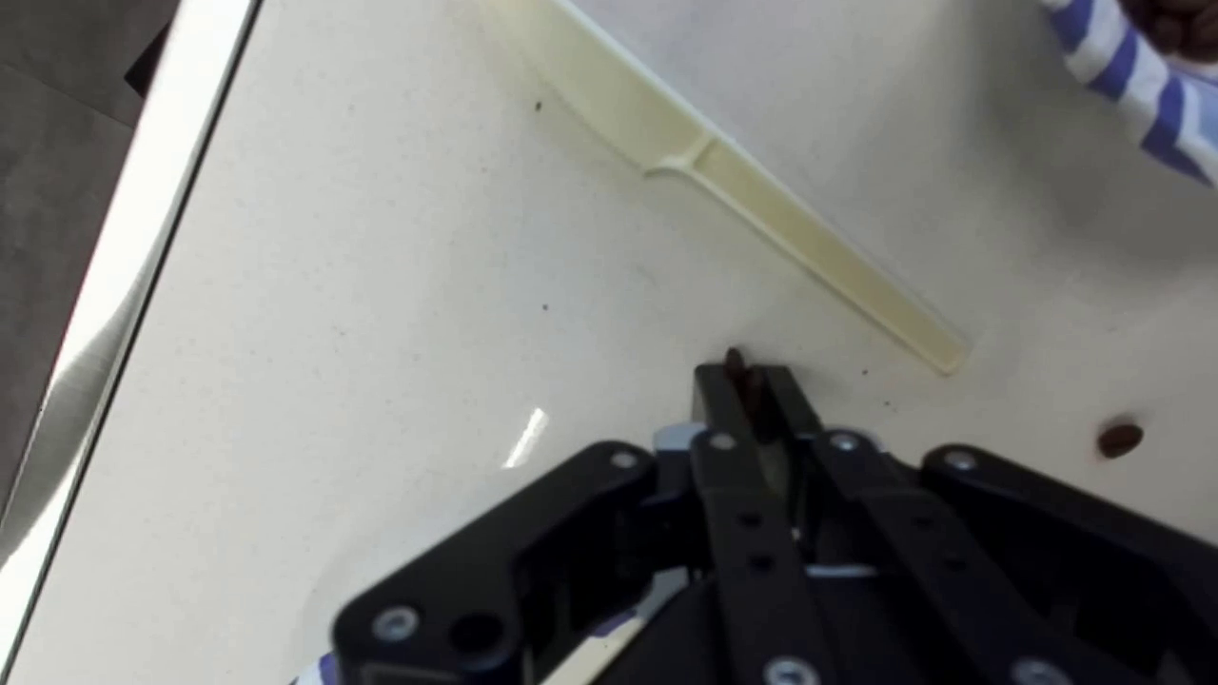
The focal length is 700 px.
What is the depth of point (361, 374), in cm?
16.8
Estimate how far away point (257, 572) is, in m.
0.183
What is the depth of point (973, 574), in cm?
8.7
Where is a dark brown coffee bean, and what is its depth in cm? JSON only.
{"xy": [735, 361], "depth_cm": 16.8}
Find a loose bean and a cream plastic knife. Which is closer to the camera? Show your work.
Loose bean: pixel (1120, 439), depth ≈ 17.8 cm
Cream plastic knife: pixel (732, 179), depth ≈ 15.6 cm
Comparison: 15.6 < 17.8
Answer: cream plastic knife
